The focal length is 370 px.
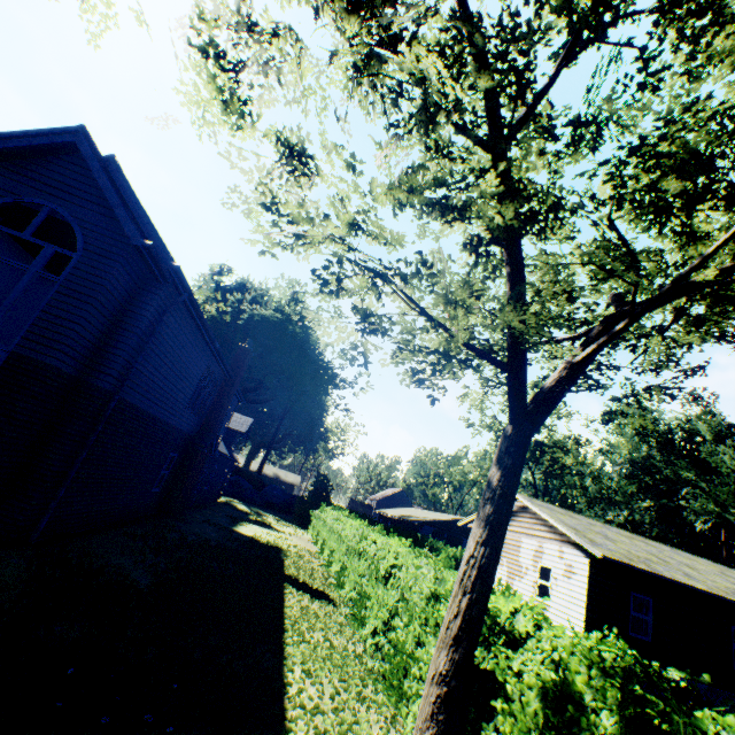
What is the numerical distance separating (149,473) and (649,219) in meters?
16.1

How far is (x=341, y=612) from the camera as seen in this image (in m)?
11.0

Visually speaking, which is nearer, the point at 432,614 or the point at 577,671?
the point at 577,671

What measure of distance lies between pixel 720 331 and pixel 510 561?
1535 centimetres

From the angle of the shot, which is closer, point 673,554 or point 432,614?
point 432,614

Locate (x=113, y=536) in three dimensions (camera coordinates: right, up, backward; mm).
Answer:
(-6981, -4649, -10086)

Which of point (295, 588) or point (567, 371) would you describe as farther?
point (295, 588)

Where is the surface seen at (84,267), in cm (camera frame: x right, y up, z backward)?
(-639, 227, -829)

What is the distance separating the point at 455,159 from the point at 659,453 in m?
79.4

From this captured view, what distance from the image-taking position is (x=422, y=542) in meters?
35.2

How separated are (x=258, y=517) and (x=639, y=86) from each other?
104ft

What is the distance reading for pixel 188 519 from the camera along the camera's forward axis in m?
16.8

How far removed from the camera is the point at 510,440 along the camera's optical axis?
19.2ft

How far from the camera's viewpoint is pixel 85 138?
8.57 metres

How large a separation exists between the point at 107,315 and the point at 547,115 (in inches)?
375

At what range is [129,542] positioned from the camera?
33.1 ft

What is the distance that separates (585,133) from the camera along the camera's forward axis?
588cm

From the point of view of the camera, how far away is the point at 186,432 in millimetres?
15984

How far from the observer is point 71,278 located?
8.16 metres

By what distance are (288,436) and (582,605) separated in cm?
6705

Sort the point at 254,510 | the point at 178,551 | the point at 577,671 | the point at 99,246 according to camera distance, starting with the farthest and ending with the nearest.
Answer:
1. the point at 254,510
2. the point at 178,551
3. the point at 99,246
4. the point at 577,671

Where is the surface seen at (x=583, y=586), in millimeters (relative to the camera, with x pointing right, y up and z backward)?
(8905, -8999, -15117)

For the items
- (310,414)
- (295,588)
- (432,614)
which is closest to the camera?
(432,614)
